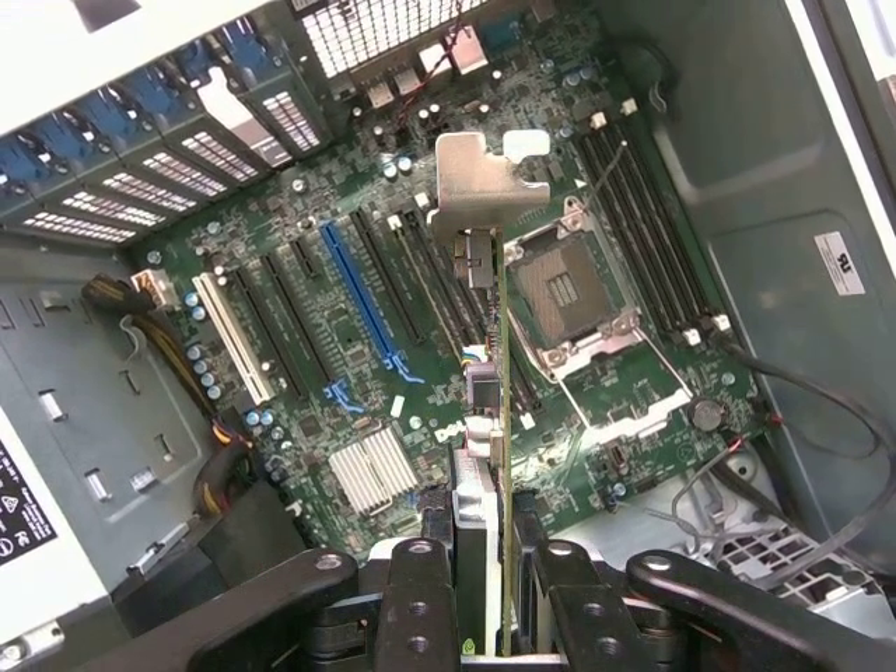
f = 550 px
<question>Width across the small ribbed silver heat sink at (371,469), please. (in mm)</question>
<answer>approx. 42 mm</answer>
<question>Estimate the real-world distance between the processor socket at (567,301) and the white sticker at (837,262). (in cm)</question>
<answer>approx. 14.3 cm</answer>
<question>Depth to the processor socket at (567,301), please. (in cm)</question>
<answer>approx. 34.7 cm</answer>
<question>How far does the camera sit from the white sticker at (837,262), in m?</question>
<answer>approx. 0.245 m</answer>
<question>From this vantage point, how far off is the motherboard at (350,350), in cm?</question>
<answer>approx. 34.7 cm</answer>
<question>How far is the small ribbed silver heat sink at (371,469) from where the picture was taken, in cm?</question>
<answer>approx. 34.8 cm</answer>
